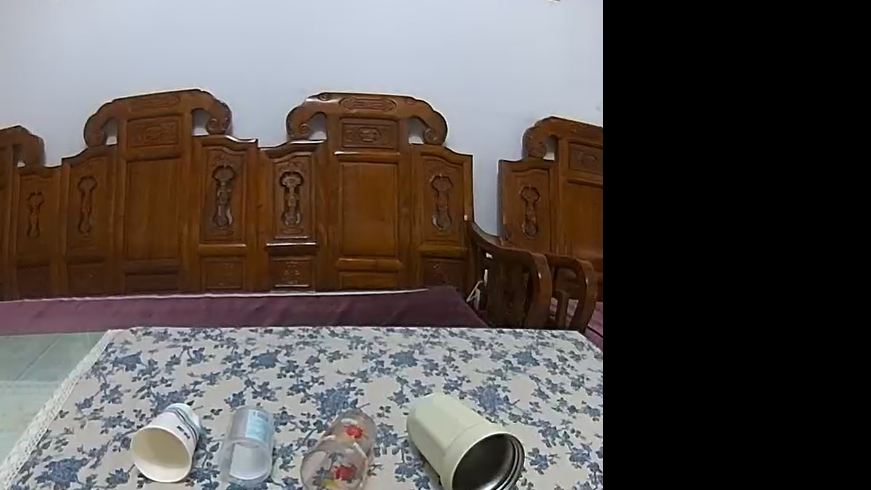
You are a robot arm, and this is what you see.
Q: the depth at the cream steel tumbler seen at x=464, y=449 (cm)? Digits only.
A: 41.7
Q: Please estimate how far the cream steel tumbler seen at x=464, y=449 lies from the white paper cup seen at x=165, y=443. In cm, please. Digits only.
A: 31.3
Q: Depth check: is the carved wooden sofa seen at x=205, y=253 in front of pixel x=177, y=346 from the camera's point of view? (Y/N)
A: N.
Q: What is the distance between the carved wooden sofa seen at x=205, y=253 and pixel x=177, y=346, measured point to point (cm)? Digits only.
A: 76.1
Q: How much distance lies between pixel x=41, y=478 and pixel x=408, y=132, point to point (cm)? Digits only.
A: 146.0
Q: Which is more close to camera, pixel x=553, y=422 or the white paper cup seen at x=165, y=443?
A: white paper cup seen at x=165, y=443
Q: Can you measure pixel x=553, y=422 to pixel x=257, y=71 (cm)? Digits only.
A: 141.8
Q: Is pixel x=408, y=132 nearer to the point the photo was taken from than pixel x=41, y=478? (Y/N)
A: N.
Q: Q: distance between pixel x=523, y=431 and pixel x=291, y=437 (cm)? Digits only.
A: 31.3
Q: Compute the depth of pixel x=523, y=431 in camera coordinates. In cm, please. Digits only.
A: 57.2
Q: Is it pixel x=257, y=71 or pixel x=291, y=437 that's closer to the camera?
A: pixel x=291, y=437
